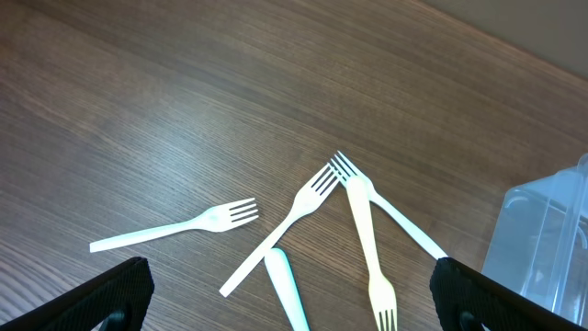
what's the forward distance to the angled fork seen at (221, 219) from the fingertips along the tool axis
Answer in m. 0.182 metres.
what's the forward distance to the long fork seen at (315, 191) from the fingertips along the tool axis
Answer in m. 0.211 metres.
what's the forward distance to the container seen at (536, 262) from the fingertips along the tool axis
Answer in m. 0.127 metres.
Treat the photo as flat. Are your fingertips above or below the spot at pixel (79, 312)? Above.
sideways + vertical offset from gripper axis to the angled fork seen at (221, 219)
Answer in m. 0.075 metres to the left, then 0.113 metres down.
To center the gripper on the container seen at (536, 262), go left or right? Right.
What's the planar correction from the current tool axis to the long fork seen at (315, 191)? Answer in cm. 2.3 centimetres to the right, then 9.7 centimetres down.
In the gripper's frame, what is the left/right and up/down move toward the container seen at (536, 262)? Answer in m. 0.215 metres to the right, then 0.120 metres down.
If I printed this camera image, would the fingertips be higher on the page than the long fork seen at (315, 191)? No.
